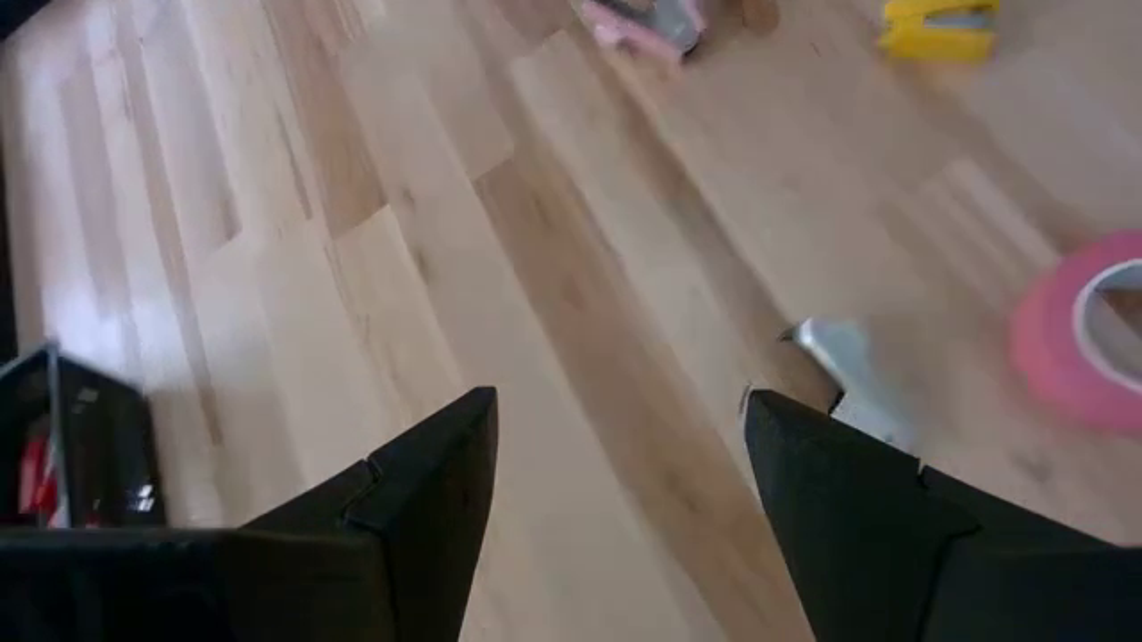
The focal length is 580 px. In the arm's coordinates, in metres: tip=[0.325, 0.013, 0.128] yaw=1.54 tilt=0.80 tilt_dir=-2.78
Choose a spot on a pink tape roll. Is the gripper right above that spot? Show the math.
Pink tape roll: at (1089, 339)
Going straight down, the gripper lands at: (724, 487)
Error right in the picture ≈ 0.113 m
Error up in the picture ≈ 0.035 m
Picture right, in the arm's axes = (cos(yaw), sin(yaw)) = (cos(1.54), sin(1.54)) = (0.031, 1.000)
Picture up, in the arm's axes = (-sin(yaw), cos(yaw)) = (-1.000, 0.031)
Move = error right × picture right + error up × picture up = 0.113 × (0.031, 1.000) + 0.035 × (-1.000, 0.031) = (-0.031, 0.114) m
New position = tip + move = (0.325, 0.013) + (-0.031, 0.114) = (0.294, 0.127) m
Distance to move = √((-0.031)² + 0.114²) = 0.118 m
Lined up (within 0.02 m)? 0.118 ≥ 0.02, so no
